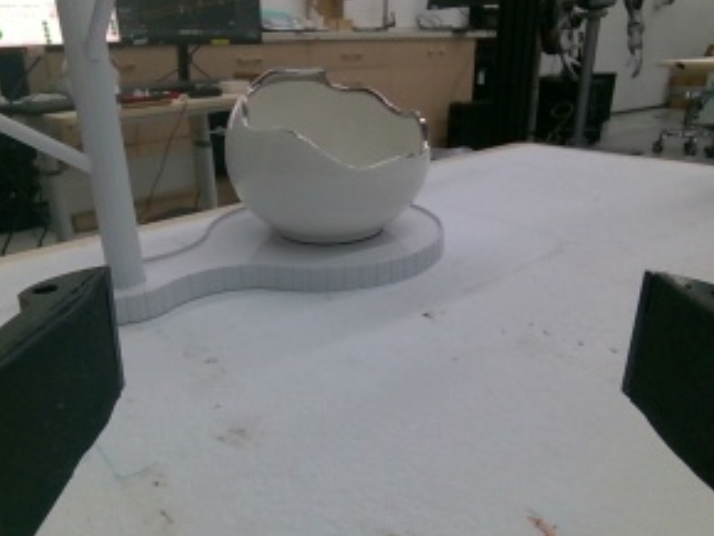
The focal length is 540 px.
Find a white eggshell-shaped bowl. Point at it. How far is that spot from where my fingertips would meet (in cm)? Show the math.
Where the fingertips would meet: pixel (364, 297), depth: about 11.4 cm
White eggshell-shaped bowl: pixel (357, 174), depth: about 30.9 cm
Forward = object depth - fingertip depth = 30.9 - 11.4 = 19.5 cm
Right of the fingertips: about 1.2 cm
Down from the fingertips: about -5.8 cm
Straight-line distance = sqrt(forward^2 + right^2 + down^2) = sqrt(19.5^2 + 1.2^2 + (-5.8)^2) = 20.4 cm
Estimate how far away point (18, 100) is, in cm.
155.2
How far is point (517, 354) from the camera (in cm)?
24.9
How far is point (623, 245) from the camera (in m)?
0.37
